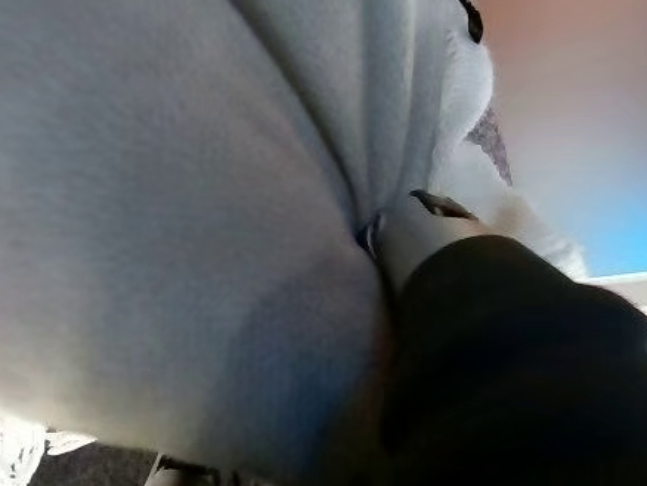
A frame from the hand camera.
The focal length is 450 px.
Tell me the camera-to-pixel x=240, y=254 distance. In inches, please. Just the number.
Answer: 2.5
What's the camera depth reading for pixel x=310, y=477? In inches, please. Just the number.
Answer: 2.5
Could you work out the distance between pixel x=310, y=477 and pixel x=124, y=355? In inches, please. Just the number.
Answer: 1.2
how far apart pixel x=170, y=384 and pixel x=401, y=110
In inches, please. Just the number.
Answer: 2.6
